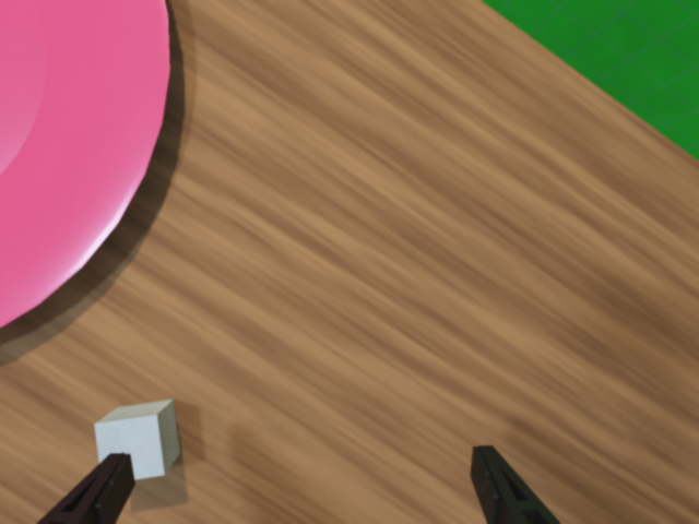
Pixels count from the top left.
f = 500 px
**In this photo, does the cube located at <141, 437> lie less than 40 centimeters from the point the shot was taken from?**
yes

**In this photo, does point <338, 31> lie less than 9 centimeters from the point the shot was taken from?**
no

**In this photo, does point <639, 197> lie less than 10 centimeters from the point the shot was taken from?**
no

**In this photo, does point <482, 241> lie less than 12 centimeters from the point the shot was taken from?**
no

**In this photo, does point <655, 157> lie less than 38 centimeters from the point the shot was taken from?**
yes

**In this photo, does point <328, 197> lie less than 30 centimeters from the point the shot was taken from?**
yes

